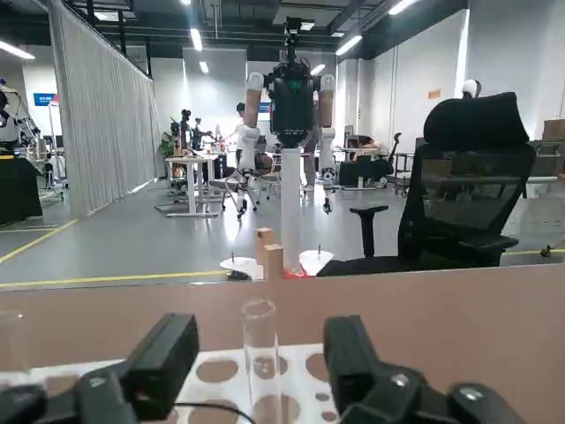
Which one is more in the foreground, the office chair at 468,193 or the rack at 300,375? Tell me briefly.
It's the rack.
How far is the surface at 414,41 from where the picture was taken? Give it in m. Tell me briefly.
The depth is 6.49 meters.
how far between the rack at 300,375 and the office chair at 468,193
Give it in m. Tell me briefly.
They're about 1.44 meters apart.
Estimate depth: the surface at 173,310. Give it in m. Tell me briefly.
Approximately 0.45 meters.
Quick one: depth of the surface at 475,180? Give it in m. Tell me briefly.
Somewhere near 1.38 meters.
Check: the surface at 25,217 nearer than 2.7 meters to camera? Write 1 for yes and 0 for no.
0
